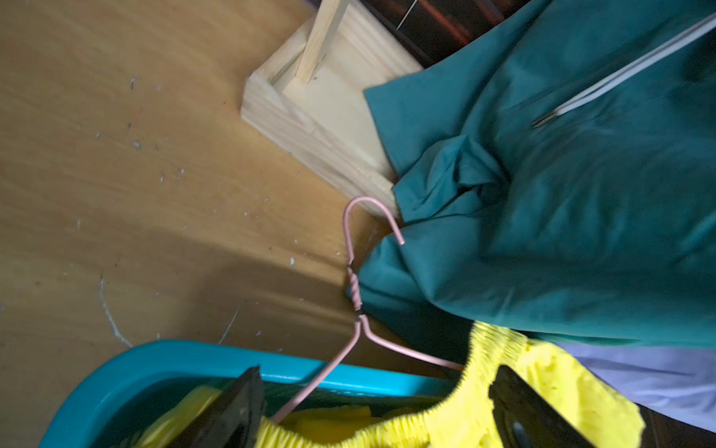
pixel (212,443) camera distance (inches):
2.8
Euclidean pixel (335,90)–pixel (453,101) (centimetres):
16.3
